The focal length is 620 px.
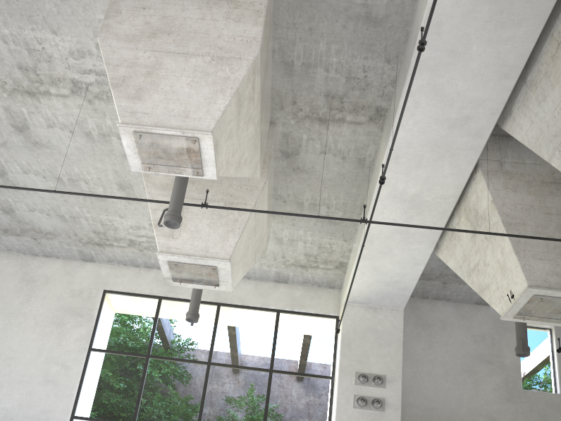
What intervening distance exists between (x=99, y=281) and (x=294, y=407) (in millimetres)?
19576

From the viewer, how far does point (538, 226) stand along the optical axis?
9.56 metres

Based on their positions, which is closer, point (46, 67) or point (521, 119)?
point (521, 119)

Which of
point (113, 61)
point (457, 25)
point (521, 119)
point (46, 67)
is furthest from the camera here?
point (46, 67)

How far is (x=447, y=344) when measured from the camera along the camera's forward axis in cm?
1480

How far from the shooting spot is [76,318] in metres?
14.9

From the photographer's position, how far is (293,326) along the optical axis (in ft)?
99.7

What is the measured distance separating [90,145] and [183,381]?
21983 millimetres

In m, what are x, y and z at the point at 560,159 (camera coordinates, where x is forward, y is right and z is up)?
(8.12, 3.51, 0.61)

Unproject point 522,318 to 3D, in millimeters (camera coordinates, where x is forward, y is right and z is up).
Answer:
(9722, 3789, -1690)

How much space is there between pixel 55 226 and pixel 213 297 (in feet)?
13.6

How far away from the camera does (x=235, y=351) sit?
31.9 m

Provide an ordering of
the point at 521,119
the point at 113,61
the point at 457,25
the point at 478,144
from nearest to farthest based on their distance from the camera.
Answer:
the point at 113,61 → the point at 457,25 → the point at 521,119 → the point at 478,144

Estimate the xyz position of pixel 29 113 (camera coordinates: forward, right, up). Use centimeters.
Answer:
(1127, -449, 172)

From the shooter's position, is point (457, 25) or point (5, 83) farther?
point (5, 83)

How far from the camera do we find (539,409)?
14.0 metres

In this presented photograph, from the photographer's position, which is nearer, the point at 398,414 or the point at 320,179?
the point at 320,179

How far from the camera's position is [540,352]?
125ft

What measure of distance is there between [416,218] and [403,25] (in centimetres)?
366

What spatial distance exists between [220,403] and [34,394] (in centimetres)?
1815

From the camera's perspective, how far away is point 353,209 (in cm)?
1264

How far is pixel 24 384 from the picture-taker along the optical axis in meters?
13.9

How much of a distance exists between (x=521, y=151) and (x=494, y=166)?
558 millimetres
